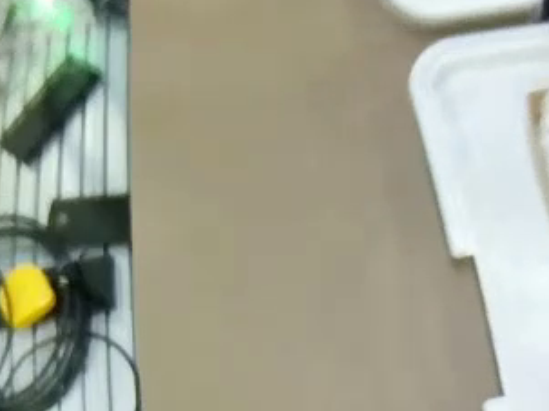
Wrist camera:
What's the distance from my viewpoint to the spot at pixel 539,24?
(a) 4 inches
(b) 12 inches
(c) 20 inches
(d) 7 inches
c
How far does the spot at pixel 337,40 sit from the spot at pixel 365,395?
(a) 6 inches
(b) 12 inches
b
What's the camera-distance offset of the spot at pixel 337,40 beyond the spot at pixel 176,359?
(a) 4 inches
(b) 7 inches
a
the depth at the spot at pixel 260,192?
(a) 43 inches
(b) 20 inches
b
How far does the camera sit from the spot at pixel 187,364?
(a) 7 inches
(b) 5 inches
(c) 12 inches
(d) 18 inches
d
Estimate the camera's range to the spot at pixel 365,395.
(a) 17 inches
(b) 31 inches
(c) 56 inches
a
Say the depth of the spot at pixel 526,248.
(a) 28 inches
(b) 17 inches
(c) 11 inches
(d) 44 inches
b
